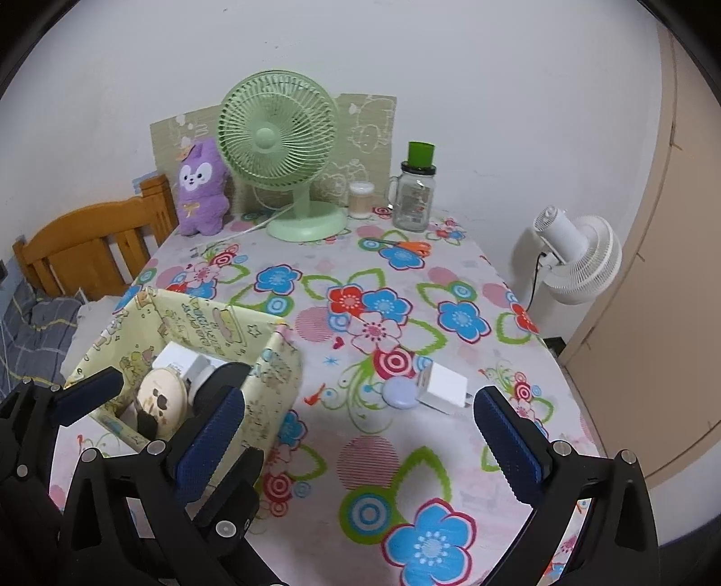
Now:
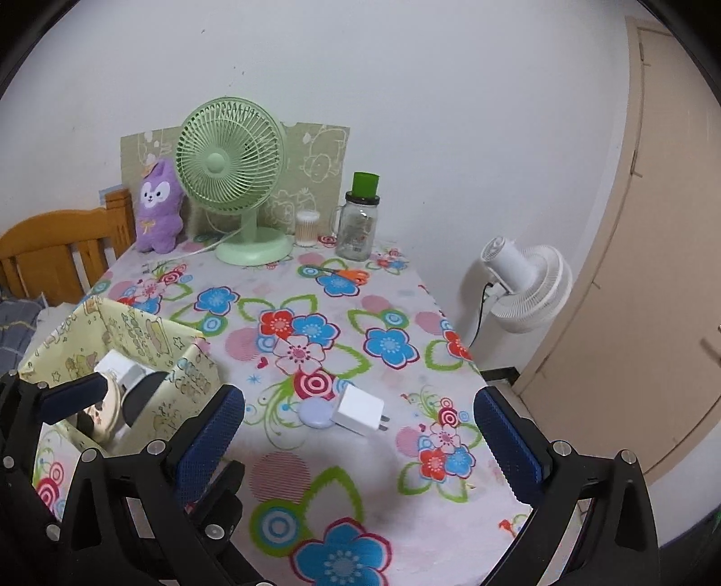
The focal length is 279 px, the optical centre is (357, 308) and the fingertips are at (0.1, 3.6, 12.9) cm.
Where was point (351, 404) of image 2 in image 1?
[433, 381]
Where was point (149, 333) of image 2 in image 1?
[217, 322]
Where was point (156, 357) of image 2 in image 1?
[224, 347]
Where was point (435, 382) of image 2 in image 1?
[508, 356]
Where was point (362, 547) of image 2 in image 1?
[450, 527]
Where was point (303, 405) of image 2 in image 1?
[386, 386]
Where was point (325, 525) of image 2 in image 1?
[415, 508]
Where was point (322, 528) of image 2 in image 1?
[413, 511]
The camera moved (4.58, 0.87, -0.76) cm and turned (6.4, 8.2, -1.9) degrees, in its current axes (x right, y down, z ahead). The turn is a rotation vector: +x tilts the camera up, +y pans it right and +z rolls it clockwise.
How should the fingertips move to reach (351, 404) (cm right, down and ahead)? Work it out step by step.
Same point in image 1: (433, 381)
Lens distortion: too large to triangulate
Depth by eye ≈ 26.5 cm
Right of the camera ≈ -0.7 cm
Down from the camera ≈ 9.5 cm
Offset = (right, down, depth) - fingertips = (-0.7, 9.5, 26.5) - (0.1, 3.6, 12.9) = (-0.8, 5.9, 13.6) cm
Between the fingers? no
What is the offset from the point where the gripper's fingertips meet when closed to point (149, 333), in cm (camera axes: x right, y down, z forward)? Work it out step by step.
Same point in image 1: (217, 322)
Lens distortion: too large to triangulate
Depth by eye ≈ 23.0 cm
Right of the camera ≈ -21.7 cm
Down from the camera ≈ 2.6 cm
Offset = (right, down, depth) - fingertips = (-21.7, 2.6, 23.0) - (0.1, 3.6, 12.9) = (-21.8, -1.0, 10.1) cm
Between the fingers? no
